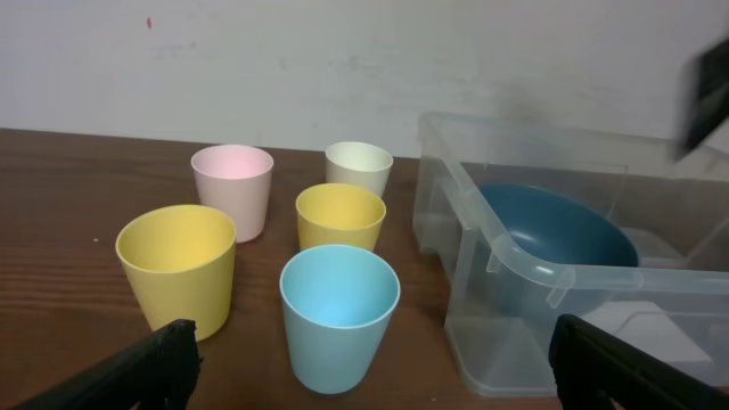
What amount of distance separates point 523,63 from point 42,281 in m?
0.645

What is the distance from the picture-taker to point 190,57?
51.3cm

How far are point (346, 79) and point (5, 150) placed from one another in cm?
46.3

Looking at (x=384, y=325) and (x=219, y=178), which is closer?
(x=384, y=325)

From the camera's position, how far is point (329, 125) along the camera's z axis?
0.589 metres

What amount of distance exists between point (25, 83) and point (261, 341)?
20.69 inches

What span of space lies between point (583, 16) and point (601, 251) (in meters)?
0.385

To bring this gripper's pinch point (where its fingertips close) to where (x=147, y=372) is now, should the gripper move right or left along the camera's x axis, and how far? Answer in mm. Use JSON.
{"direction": "left", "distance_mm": 44}

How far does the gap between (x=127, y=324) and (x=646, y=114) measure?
31.70 inches

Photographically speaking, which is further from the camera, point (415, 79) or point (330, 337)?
point (415, 79)

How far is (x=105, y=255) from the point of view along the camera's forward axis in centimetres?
34.1

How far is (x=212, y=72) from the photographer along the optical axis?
0.527m

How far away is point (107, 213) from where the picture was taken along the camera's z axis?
39.7 cm

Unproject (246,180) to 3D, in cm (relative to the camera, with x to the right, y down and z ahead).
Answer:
(-11.1, -2.3, 34.1)

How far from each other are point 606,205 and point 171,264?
0.518 m

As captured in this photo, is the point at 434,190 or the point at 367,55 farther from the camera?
the point at 367,55

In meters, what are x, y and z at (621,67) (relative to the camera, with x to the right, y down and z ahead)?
(0.411, -0.223, 0.592)

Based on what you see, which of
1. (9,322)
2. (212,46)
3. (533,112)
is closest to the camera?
(9,322)

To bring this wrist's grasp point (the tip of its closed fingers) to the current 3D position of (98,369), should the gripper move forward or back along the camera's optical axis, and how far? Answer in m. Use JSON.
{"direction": "back", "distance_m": 0.029}

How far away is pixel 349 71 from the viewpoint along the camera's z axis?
0.548 meters

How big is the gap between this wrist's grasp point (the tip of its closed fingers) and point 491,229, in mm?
140

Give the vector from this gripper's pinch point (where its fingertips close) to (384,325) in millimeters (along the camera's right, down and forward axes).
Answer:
(11, 39, 129)

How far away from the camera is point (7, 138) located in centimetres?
50.6

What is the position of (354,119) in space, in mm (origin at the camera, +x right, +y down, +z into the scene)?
(-20, -138, 588)

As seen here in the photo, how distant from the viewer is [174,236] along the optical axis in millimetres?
291

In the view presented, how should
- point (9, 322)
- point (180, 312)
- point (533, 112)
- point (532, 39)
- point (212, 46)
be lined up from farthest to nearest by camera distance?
point (533, 112) > point (532, 39) > point (212, 46) > point (9, 322) > point (180, 312)

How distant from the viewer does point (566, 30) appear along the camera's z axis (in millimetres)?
552
